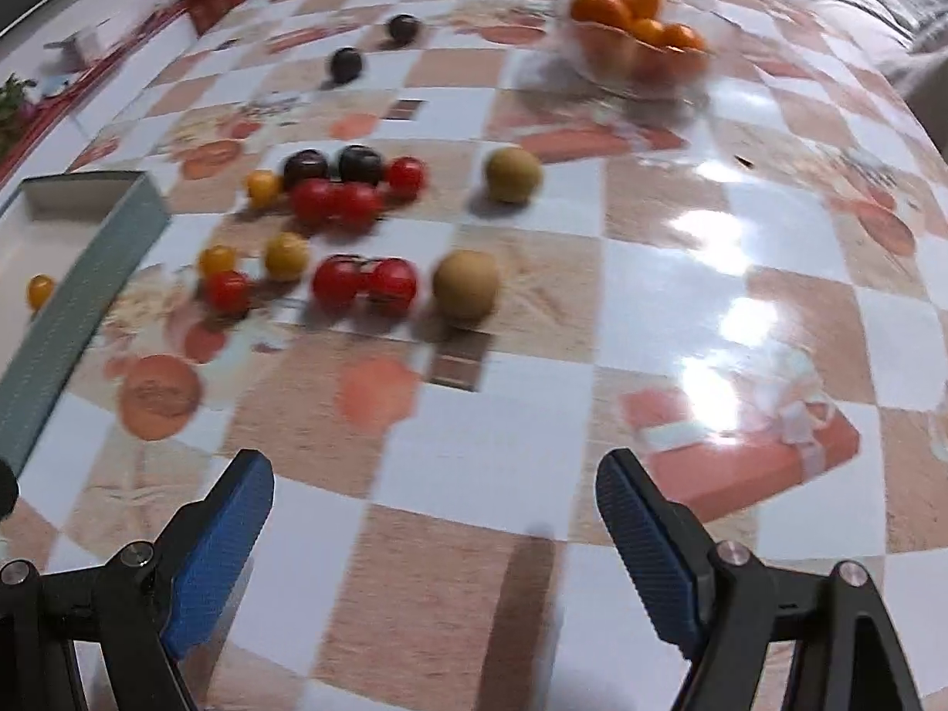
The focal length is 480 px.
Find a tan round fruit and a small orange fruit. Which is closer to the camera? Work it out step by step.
Tan round fruit: at (468, 275), depth ~ 16.7 cm
Small orange fruit: at (592, 8), depth ~ 21.6 cm
Depths: 16.7 < 21.6
Closer: tan round fruit
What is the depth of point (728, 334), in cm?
16.1
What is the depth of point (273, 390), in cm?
17.9
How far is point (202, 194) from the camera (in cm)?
25.9
